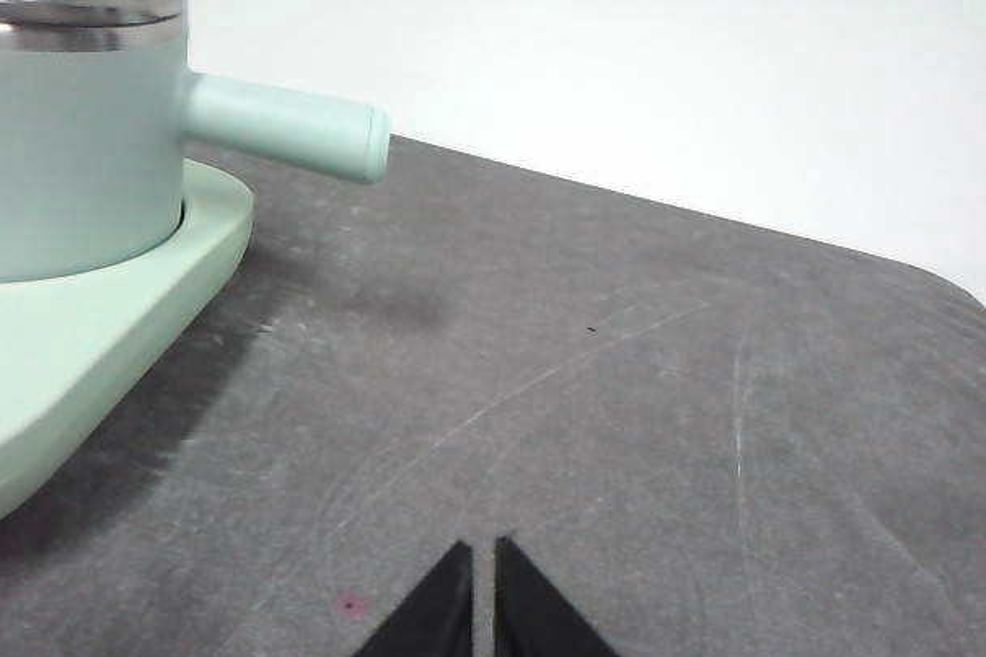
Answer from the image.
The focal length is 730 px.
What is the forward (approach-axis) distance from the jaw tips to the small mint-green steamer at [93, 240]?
17.0 centimeters
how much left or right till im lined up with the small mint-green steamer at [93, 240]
14.3 centimeters to the left
